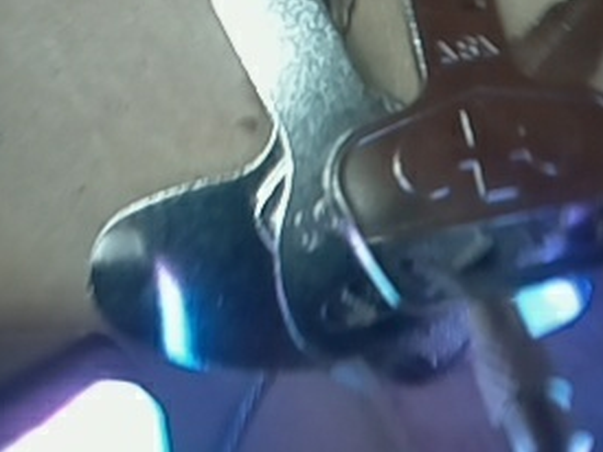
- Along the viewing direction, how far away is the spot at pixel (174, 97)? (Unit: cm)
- Roughly 7.6 centimeters.
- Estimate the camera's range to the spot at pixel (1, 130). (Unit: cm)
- Close to 7.7 centimeters.
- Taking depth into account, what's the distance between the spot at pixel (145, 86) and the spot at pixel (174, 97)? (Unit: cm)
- My estimate is 0.3 centimeters.
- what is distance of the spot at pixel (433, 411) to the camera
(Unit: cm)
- The depth is 7.8 centimeters.
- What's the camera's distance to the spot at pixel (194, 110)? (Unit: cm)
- The depth is 7.6 centimeters.
